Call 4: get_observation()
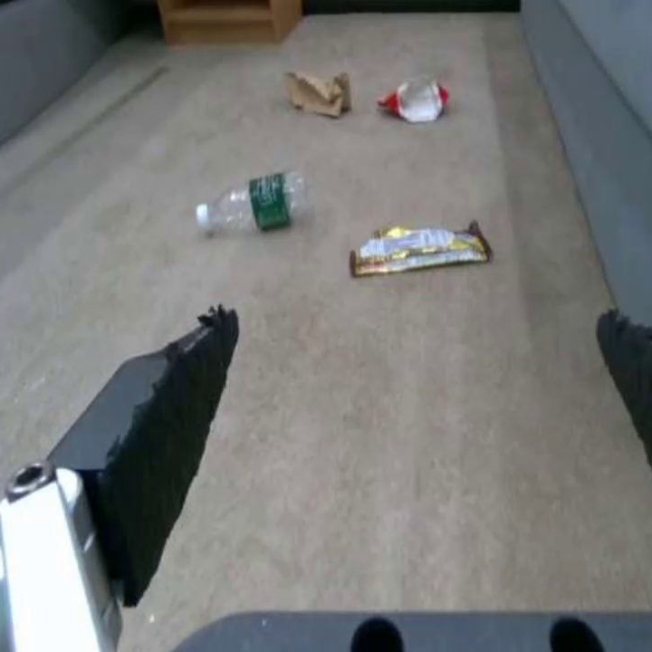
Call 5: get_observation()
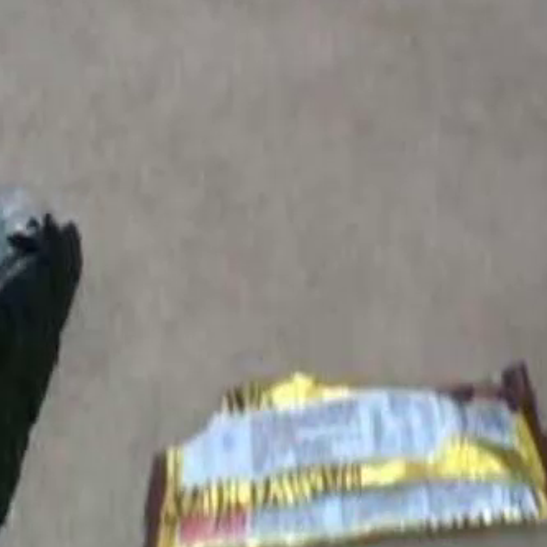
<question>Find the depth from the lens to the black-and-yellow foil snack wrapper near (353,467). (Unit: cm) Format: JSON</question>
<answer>{"answer_cm": 40.7}</answer>
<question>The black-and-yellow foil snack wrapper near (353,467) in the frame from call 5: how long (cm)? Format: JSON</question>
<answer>{"answer_cm": 20.4}</answer>
